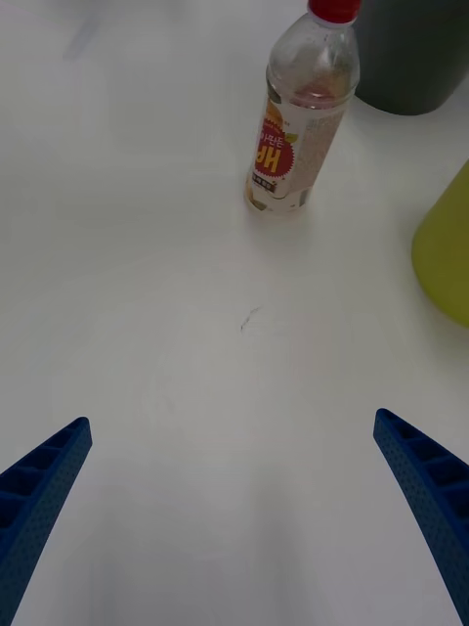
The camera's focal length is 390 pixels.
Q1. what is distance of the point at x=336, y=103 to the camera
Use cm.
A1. 27.2 centimetres

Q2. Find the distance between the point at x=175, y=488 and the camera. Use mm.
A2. 290 millimetres

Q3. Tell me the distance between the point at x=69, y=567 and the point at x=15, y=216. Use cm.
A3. 29.7 centimetres

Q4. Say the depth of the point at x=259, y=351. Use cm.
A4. 34.2 centimetres

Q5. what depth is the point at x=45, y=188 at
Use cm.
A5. 37.3 centimetres

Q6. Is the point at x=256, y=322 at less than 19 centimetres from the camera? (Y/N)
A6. N

